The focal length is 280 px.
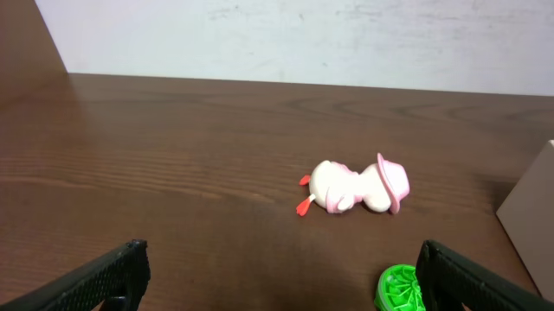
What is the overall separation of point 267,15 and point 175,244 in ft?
1.410

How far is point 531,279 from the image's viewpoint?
0.255m

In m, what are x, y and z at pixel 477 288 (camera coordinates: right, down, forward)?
(0.045, 0.031, 0.064)

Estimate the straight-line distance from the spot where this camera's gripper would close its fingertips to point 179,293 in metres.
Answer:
0.189

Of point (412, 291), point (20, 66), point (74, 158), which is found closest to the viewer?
point (412, 291)

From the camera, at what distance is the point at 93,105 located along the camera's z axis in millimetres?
513

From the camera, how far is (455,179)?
363 millimetres

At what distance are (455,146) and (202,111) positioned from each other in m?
0.416

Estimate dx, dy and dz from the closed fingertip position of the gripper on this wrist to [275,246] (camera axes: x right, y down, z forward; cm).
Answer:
(-0.2, 5.7, 18.5)

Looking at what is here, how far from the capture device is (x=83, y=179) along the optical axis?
354mm

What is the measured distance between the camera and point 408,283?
225mm

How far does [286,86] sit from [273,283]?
422mm

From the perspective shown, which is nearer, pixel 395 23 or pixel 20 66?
pixel 395 23

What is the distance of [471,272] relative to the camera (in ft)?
0.225

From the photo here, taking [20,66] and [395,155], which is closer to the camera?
[395,155]

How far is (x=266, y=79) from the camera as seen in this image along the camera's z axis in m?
0.597

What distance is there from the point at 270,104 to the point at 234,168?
0.191m

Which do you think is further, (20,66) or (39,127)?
(20,66)

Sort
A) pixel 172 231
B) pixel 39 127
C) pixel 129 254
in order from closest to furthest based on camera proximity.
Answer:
pixel 129 254
pixel 172 231
pixel 39 127

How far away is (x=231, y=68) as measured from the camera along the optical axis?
59.0 cm

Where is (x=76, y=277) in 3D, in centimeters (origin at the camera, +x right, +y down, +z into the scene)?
(-5.0, 3.0, 6.9)

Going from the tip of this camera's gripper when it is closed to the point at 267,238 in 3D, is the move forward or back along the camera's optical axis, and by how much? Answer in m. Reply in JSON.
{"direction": "forward", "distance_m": 0.192}

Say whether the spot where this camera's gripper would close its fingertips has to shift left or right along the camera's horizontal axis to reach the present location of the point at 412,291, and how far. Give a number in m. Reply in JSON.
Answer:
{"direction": "right", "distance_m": 0.106}

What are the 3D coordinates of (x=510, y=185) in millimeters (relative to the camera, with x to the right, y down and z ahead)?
(296, 38, 356)

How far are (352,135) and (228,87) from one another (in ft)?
0.922

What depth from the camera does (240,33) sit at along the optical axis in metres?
0.543

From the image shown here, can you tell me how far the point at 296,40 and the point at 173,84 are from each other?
0.271 metres
